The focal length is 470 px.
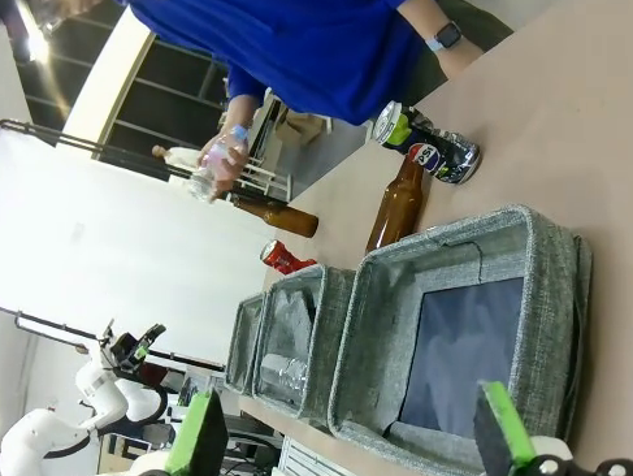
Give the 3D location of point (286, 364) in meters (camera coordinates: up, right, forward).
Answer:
(-0.220, -0.053, 0.802)

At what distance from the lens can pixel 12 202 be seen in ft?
6.402

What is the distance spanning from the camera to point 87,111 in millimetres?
4152

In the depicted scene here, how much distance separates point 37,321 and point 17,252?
13.32 inches

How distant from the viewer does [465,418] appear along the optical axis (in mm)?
422

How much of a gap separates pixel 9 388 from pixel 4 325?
744 millimetres

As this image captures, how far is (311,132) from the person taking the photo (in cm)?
421.7

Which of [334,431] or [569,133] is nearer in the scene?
[569,133]

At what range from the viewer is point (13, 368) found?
4160 millimetres

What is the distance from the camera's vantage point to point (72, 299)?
195.0 centimetres

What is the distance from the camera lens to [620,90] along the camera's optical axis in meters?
0.364

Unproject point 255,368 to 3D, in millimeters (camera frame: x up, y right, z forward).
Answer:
(-242, -116, 854)

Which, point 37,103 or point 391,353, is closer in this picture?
point 391,353

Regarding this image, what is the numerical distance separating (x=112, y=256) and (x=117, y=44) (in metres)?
3.230

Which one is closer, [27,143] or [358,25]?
[358,25]

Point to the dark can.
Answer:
(434, 150)

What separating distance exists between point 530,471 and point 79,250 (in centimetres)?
227.4

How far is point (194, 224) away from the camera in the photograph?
7.688 ft
